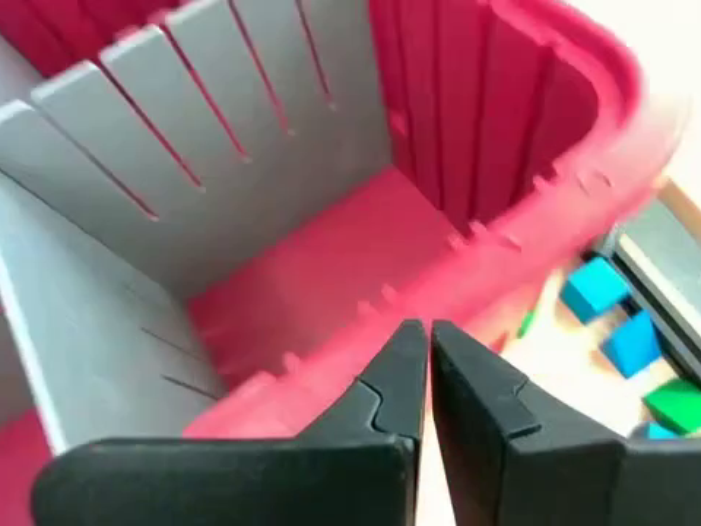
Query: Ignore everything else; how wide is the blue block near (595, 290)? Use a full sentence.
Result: A grasp on the blue block near (595, 290) requires a jaw opening of about 1.6 inches.
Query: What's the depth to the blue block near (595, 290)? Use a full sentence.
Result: The scene depth at the blue block near (595, 290) is 12.8 inches.
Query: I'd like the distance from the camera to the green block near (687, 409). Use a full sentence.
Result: From the viewpoint of this photo, the green block near (687, 409) is 11.5 inches away.
